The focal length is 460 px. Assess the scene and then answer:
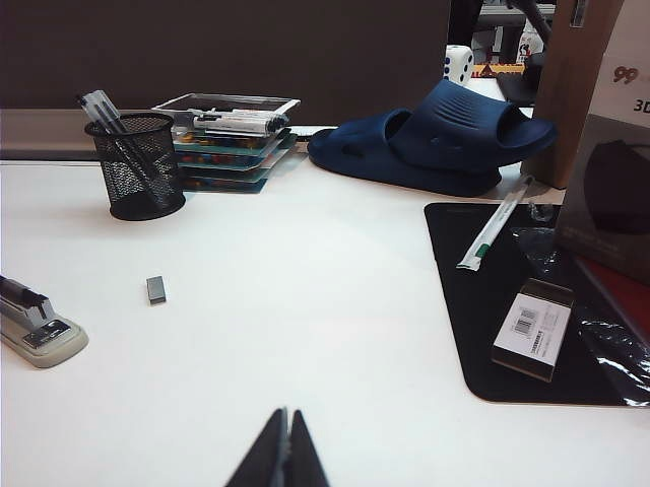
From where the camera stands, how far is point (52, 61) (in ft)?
2.404

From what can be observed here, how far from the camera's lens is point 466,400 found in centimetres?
28.9

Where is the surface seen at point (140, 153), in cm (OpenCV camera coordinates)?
(-20.0, -9.3, 48.8)

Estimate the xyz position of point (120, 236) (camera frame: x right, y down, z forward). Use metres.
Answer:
(-0.218, -0.005, 0.480)

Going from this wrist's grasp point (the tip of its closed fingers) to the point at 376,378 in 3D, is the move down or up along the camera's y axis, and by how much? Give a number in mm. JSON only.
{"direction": "down", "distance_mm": 53}

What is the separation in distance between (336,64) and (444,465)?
23.60 inches

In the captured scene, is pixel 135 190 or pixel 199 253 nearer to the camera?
pixel 199 253

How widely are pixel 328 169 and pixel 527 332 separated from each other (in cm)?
38.8

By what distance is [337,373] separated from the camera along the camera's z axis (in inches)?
12.17

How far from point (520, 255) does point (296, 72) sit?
457 mm

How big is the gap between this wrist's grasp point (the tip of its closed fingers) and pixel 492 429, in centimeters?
21.5

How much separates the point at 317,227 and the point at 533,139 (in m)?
0.258

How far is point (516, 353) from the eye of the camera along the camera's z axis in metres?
0.297

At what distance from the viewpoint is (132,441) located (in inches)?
10.49

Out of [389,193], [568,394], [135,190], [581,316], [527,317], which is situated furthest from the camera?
[389,193]

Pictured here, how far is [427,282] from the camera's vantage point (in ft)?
1.313

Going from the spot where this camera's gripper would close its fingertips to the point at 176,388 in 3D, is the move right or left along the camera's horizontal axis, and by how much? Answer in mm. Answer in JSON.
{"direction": "left", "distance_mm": 92}

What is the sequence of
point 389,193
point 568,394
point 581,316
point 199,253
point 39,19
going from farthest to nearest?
point 39,19 → point 389,193 → point 199,253 → point 581,316 → point 568,394

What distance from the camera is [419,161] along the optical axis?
558 mm

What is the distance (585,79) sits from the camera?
510 millimetres

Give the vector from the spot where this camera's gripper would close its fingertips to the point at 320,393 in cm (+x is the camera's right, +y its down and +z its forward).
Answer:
(0.2, 5.9, 20.0)

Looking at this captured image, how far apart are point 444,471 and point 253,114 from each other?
0.509 m

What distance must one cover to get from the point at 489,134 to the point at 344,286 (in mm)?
254

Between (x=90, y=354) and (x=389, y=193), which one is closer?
(x=90, y=354)

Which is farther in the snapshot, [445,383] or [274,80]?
[274,80]

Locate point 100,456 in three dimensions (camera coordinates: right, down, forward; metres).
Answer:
(-0.129, 0.120, 0.259)

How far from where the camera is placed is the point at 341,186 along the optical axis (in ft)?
1.932
